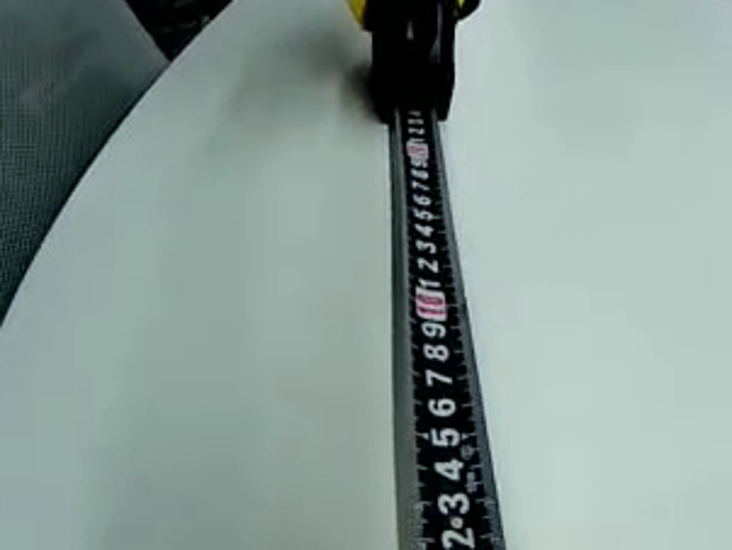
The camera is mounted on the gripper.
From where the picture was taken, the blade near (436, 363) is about 15.4 cm away.
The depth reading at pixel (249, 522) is 13.8 cm.
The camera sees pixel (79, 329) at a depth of 20.5 cm.
